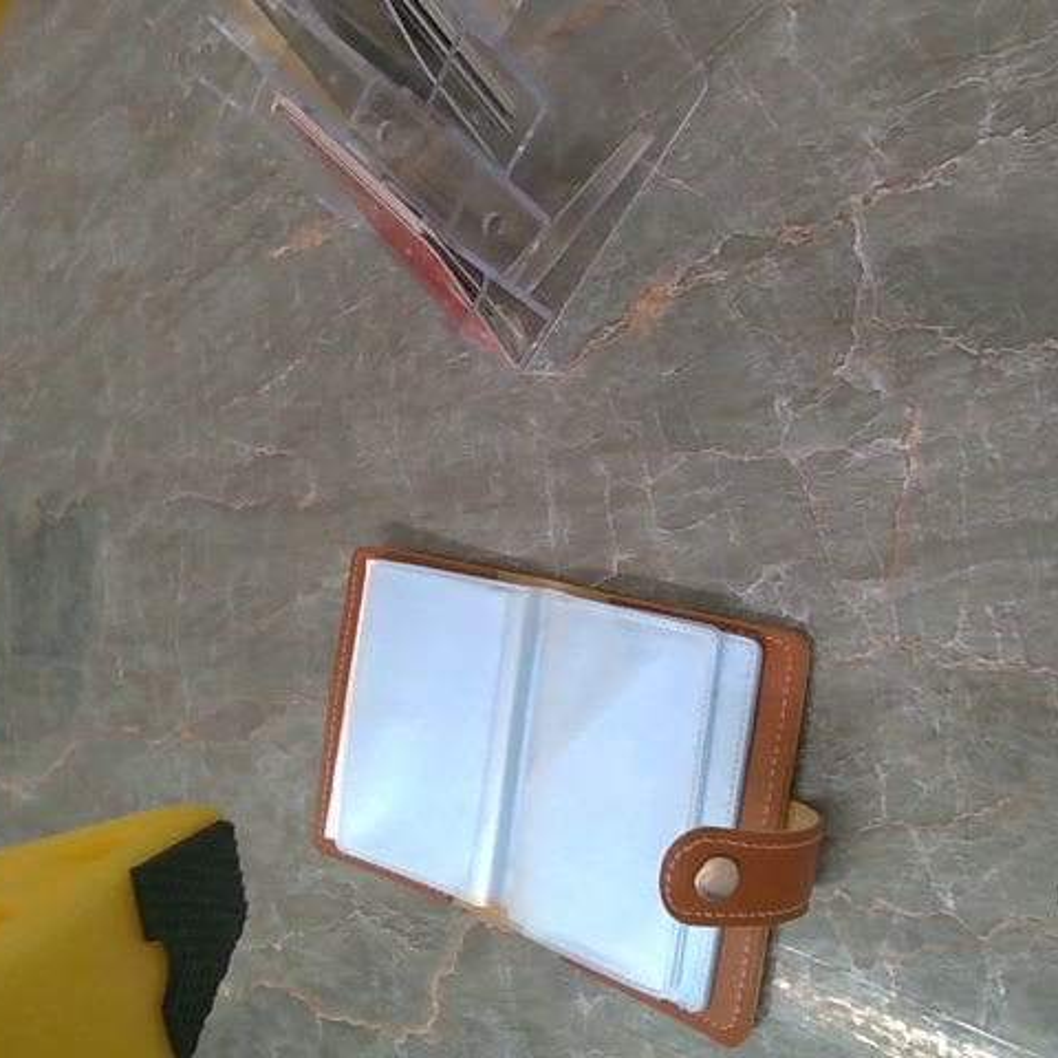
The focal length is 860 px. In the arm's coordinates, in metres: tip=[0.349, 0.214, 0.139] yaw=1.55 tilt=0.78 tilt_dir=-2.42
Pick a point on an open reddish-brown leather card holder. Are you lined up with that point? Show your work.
Open reddish-brown leather card holder: pixel (552, 772)
Going straight down, the gripper lands at: (950, 720)
Gap right in the image: about -0.107 m
Gap up in the image: about -0.021 m
Image right, in the arm's axes = (cos(yaw), sin(yaw)) = (cos(1.55), sin(1.55)) = (0.021, 1.000)
Image up, in the arm's axes = (-sin(yaw), cos(yaw)) = (-1.000, 0.021)
Move = gap right * image right + gap up * image up = -0.107 * (0.021, 1.000) + (-0.021) * (-1.000, 0.021) = (0.019, -0.107) m
New position = tip + move = (0.349, 0.214) + (0.019, -0.107) = (0.368, 0.107) m
Distance to move = sqrt(0.019^2 + (-0.107)^2) = 0.109 m
Lined up (within 0.02 m)? 0.109 >= 0.02, so no
